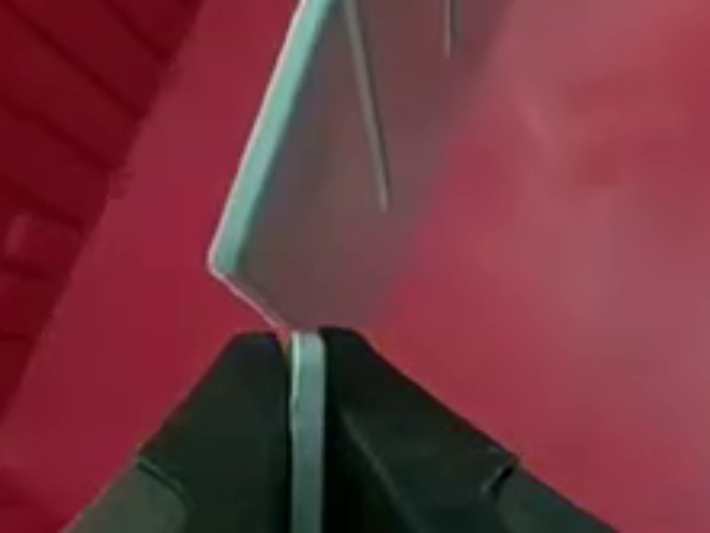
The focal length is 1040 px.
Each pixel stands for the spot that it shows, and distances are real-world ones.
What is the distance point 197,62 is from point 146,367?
0.153 metres

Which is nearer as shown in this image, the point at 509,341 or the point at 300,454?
the point at 300,454

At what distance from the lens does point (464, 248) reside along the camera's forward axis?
1.532ft

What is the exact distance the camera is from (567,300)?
1.476 feet

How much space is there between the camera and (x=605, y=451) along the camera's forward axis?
43.2 centimetres

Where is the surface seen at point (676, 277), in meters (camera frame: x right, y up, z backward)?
(0.125, -0.004, -0.439)

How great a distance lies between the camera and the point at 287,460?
3.15 inches

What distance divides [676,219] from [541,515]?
1.282ft

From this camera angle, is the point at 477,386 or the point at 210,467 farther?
the point at 477,386

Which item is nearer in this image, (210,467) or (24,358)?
(210,467)

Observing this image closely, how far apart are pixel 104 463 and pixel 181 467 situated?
1.403ft

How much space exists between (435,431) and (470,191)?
39.3 cm

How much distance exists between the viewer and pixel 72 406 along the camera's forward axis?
488 mm

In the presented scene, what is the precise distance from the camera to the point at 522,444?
443 mm

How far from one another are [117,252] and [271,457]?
1.433ft

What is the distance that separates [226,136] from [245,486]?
439mm

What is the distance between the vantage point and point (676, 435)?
42.7 cm

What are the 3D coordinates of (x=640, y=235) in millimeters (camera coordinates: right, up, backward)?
(114, 13, -446)

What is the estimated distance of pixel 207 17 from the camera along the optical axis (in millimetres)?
514

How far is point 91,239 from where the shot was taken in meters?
0.500

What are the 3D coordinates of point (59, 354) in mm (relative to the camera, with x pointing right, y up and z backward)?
(-144, -43, -493)
